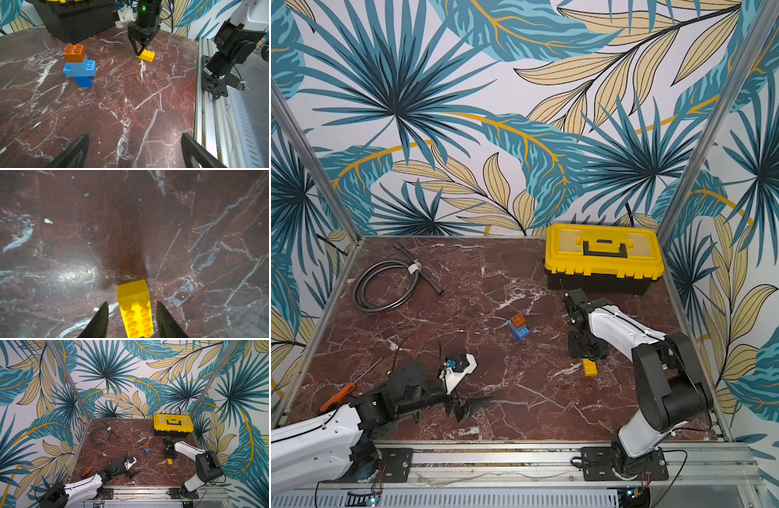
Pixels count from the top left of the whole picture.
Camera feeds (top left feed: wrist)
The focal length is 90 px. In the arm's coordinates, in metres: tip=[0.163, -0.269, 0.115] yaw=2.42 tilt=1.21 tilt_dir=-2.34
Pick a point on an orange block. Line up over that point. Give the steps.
Orange block: at (74, 53)
Where the gripper would land: (127, 153)
Error right in the picture ≈ -0.116 m
Error up in the picture ≈ 0.140 m
Picture right, in the arm's axes = (cos(yaw), sin(yaw)) = (cos(2.42), sin(2.42)) = (-0.751, 0.661)
Picture up, in the arm's axes = (-sin(yaw), cos(yaw)) = (-0.661, -0.751)
Move = error right · picture right + error up · picture up = -0.116 · (-0.751, 0.661) + 0.140 · (-0.661, -0.751) = (-0.005, -0.182) m
Target = tip + move = (0.163, -0.269) + (-0.005, -0.182) = (0.158, -0.451) m
Length of the move = √((-0.005)² + (-0.182)²) = 0.182 m
Lined up already (within 0.02 m)? 0.182 ≥ 0.02, so no
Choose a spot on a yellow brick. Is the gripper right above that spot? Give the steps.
Yellow brick: at (146, 55)
Where the gripper would land: (127, 153)
Error right in the picture ≈ 0.055 m
Error up in the picture ≈ 0.278 m
Picture right, in the arm's axes = (cos(yaw), sin(yaw)) = (cos(2.42), sin(2.42)) = (-0.751, 0.661)
Picture up, in the arm's axes = (-sin(yaw), cos(yaw)) = (-0.661, -0.751)
Move = error right · picture right + error up · picture up = 0.055 · (-0.751, 0.661) + 0.278 · (-0.661, -0.751) = (-0.225, -0.172) m
Target = tip + move = (0.163, -0.269) + (-0.225, -0.172) = (-0.062, -0.441) m
Length of the move = √((-0.225)² + (-0.172)²) = 0.283 m
Lined up (within 0.02 m)? 0.283 ≥ 0.02, so no
